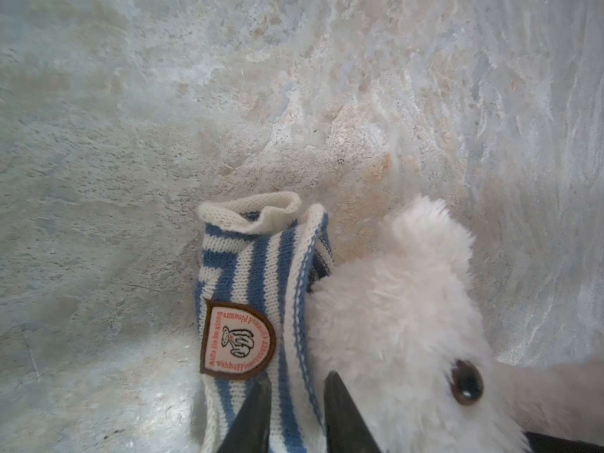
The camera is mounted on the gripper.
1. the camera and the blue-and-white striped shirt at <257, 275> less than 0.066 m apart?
no
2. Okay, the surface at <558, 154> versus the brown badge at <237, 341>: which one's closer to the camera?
brown badge at <237, 341>
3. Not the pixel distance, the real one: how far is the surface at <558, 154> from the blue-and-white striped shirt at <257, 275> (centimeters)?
44.0
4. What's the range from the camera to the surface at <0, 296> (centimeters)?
11.3
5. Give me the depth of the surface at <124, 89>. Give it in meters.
0.141
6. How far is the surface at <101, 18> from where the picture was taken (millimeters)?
140
